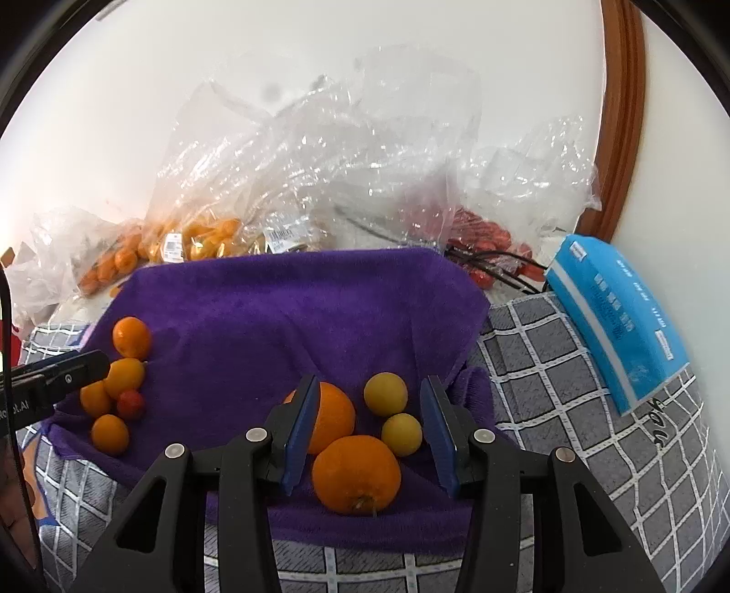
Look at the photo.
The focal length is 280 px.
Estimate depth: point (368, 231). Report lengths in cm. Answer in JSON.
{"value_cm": 25.9}
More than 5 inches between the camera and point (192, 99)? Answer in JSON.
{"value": true}
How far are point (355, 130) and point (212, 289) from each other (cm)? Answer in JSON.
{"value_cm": 19.6}
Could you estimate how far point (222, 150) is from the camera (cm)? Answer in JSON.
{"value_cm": 25.4}
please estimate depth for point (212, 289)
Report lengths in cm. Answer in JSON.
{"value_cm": 24.4}
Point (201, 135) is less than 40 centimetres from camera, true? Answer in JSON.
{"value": true}
